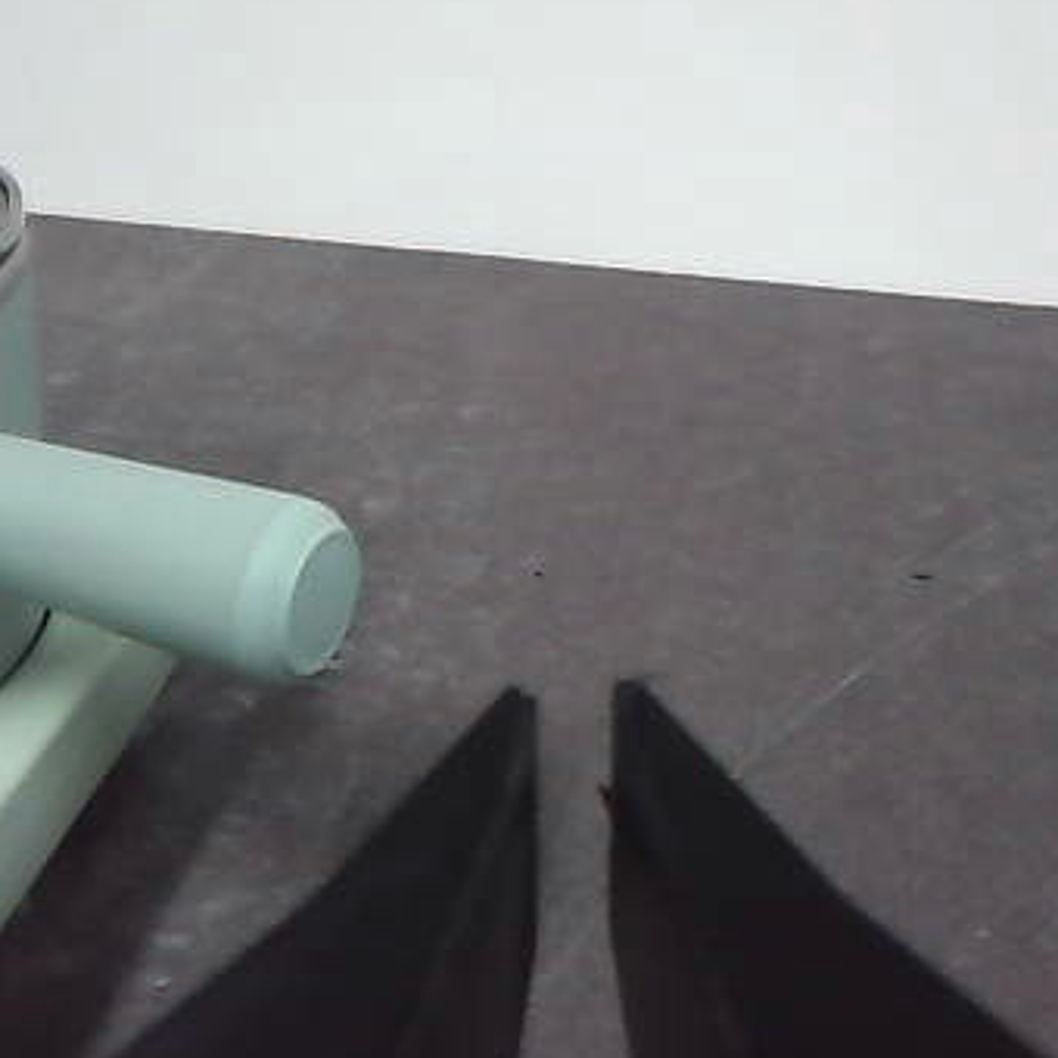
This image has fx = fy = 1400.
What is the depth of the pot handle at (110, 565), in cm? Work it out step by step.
Actual size ≈ 2.8 cm
Edge pixels: (97, 620), (136, 464)
Apparent size = sqrt((136 - 97)^2 + (620 - 464)^2) = 161 px
Distance from the camera = focal length * actual size / apparent size = 1400 * 2.8 / 161 = 24.3 cm
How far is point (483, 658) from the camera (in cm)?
41.1
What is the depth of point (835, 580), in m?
0.463
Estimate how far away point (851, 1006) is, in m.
0.073
